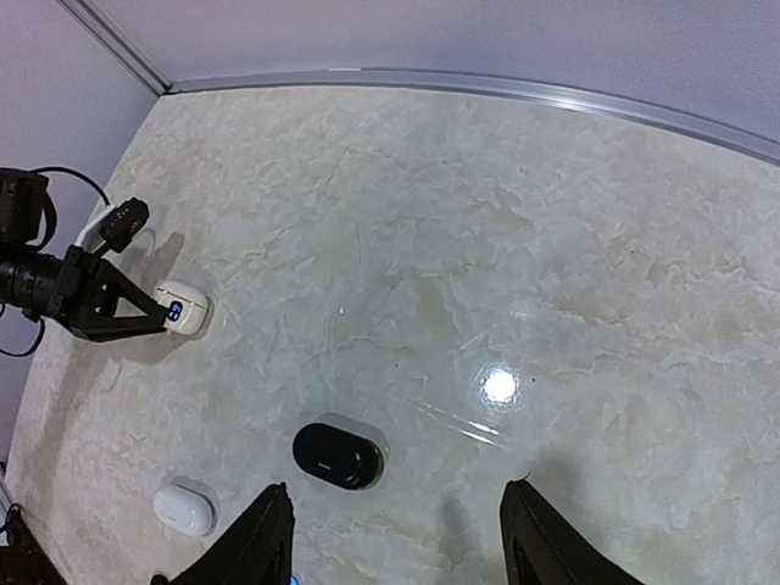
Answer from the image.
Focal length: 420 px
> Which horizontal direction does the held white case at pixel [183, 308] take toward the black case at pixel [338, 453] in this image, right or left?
right
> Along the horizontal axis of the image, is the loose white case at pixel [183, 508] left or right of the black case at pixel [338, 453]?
left
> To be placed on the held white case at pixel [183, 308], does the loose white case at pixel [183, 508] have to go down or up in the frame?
up
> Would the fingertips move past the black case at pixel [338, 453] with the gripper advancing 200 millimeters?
yes
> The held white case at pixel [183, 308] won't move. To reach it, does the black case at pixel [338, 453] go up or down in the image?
up
